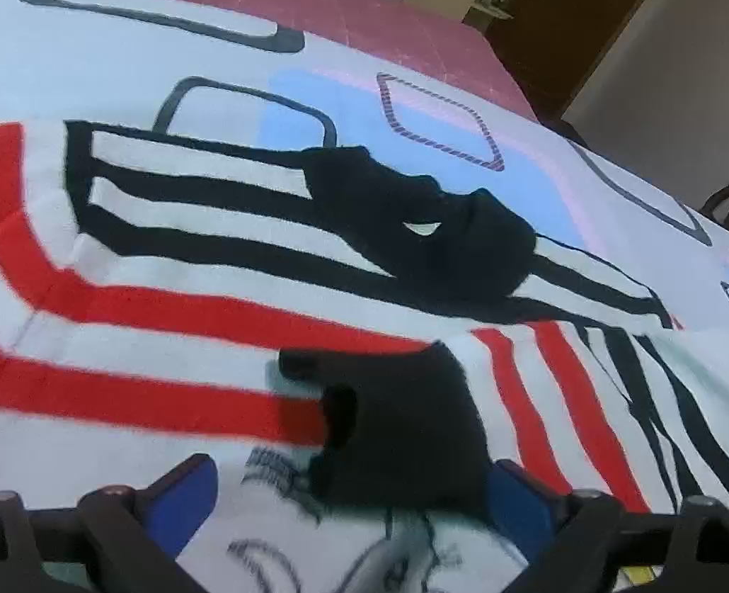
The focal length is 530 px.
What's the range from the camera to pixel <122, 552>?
6.8 centimeters
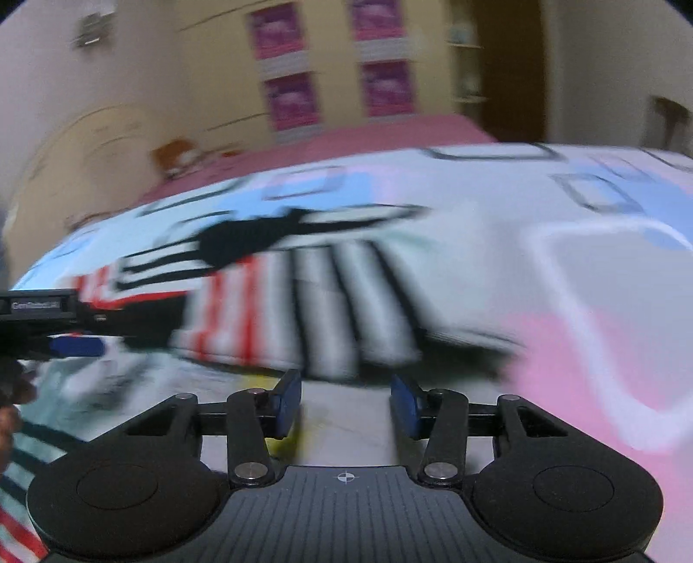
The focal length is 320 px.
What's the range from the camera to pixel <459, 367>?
17.2 centimeters
